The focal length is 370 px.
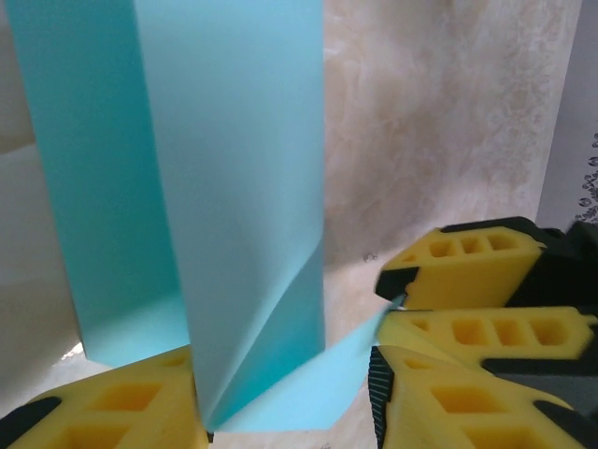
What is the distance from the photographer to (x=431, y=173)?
0.235 meters

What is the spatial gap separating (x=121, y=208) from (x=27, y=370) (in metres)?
0.046

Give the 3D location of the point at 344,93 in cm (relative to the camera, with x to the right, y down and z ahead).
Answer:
(2.2, -5.7, 15.6)

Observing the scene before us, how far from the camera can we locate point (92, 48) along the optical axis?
0.086 meters

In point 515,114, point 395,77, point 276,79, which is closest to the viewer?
point 276,79

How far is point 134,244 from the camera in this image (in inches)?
4.00

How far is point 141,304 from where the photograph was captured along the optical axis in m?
0.107

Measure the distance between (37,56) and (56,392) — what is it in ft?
0.228

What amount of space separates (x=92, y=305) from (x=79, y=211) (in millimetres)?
25

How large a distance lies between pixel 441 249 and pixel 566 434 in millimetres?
108

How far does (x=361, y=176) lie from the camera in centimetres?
17.8

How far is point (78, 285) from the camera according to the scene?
94 millimetres

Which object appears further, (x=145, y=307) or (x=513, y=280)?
(x=513, y=280)

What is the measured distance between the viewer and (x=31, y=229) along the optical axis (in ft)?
0.278

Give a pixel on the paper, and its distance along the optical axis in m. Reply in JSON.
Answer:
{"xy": [234, 187], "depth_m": 0.117}

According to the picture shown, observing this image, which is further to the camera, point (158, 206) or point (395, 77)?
point (395, 77)

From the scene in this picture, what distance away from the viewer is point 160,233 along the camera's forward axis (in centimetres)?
10.7

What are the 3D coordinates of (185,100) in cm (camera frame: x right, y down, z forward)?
(-2.9, -3.5, 10.0)
